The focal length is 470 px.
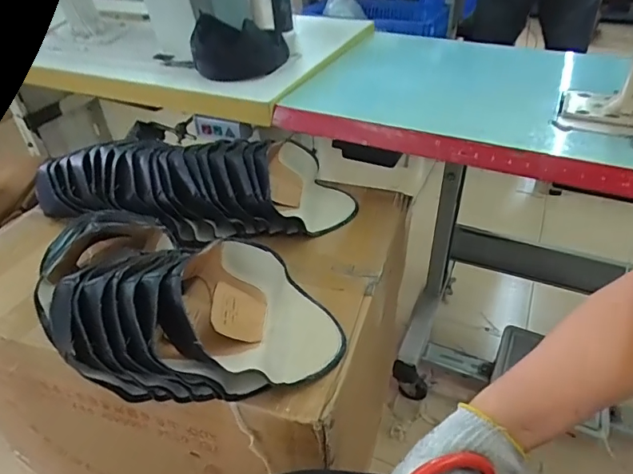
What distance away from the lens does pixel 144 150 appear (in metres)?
0.770

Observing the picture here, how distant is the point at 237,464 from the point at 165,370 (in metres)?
0.199

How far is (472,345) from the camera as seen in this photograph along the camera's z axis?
1313mm

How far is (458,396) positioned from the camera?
4.045 ft

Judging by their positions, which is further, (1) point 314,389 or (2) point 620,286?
(1) point 314,389

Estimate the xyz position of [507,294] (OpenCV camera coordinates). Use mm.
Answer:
(590, 179, 1456)

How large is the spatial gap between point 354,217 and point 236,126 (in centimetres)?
30.9

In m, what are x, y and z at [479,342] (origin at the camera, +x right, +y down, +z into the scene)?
(0.460, 0.300, 1.332)

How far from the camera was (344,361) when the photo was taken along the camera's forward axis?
562 mm

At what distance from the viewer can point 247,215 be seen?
0.736m

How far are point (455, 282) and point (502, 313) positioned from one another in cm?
19.2

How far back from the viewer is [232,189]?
0.739 metres

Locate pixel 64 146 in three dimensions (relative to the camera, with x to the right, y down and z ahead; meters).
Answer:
(-0.816, -0.293, 1.522)

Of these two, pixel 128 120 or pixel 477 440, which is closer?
pixel 477 440

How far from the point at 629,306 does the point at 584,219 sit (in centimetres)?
79.3

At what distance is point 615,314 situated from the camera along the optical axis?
389 millimetres

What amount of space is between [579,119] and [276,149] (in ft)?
1.644

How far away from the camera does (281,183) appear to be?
32.40 inches

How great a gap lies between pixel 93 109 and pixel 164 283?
1.323 metres

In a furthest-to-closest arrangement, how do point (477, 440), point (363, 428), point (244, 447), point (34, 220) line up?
point (363, 428) > point (34, 220) > point (244, 447) > point (477, 440)

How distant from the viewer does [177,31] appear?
1.030 metres

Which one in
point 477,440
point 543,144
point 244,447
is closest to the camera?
point 477,440

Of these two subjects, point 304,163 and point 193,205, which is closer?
point 193,205
